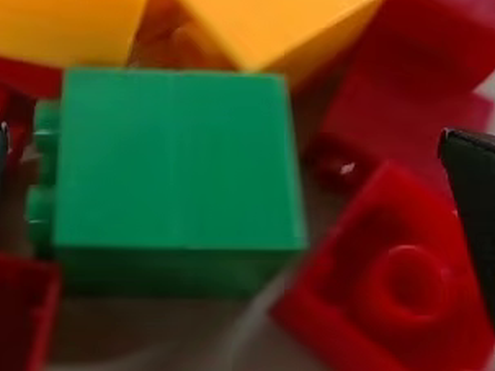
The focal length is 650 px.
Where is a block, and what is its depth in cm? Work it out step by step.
Location: (167, 195)
Edge pixels: (40, 183), (298, 183)
Size in the image = 298 - 40 = 258 px
Actual size ≈ 4.0 cm
Distance = focal length × actual size / size in the image = 650 × 4.0 / 258 = 10.1 cm
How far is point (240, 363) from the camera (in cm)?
10.6
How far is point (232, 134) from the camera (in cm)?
9.9
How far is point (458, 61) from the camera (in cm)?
13.0
